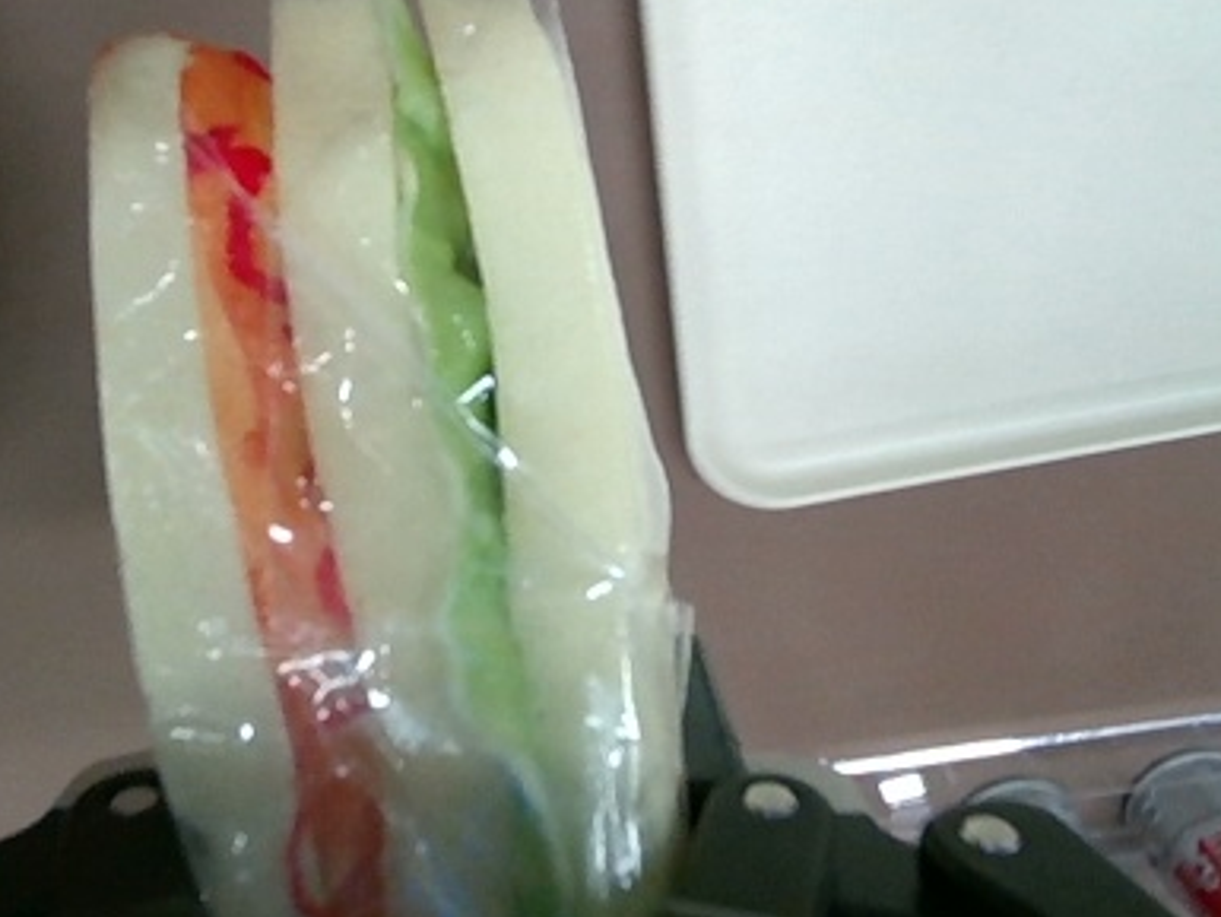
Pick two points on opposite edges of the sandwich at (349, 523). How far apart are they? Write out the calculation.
Actual span ≈ 5.2 cm
Opposite edges: (123, 560), (658, 474)
Span in pixels = √((658 − 123)² + (560 − 474)²) = 542 px
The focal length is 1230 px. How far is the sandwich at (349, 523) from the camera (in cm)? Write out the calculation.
Distance = focal length × actual span / span in pixels = 1230 × 5.2 / 542 = 11.8 cm
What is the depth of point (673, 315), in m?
0.388
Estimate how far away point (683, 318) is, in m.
0.383
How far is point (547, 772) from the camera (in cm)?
11.2
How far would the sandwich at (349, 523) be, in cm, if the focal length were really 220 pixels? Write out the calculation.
Distance = focal length × actual span / span in pixels = 220 × 5.2 / 542 = 2.1 cm
